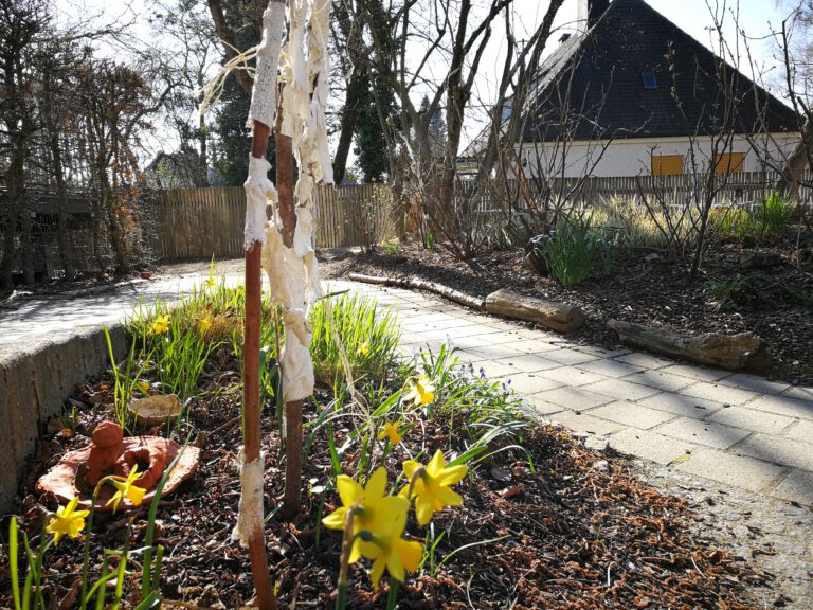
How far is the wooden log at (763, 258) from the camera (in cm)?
527.0
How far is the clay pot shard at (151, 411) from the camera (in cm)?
191.7
